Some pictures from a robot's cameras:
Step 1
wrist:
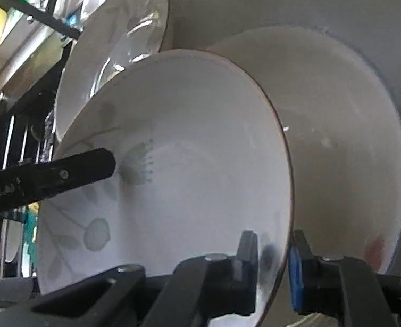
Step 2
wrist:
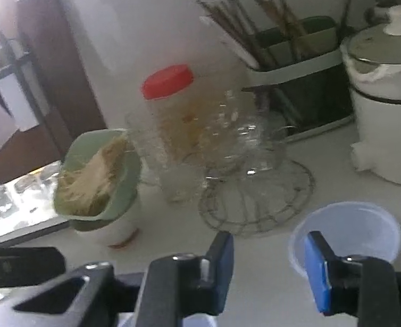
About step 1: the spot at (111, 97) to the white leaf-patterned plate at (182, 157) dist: 6 cm
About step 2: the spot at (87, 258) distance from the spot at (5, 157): 24 cm
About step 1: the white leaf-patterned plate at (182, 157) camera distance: 20 cm
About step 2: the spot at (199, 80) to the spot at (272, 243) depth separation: 15 cm
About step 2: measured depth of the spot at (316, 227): 42 cm
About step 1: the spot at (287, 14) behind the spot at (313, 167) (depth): 5 cm
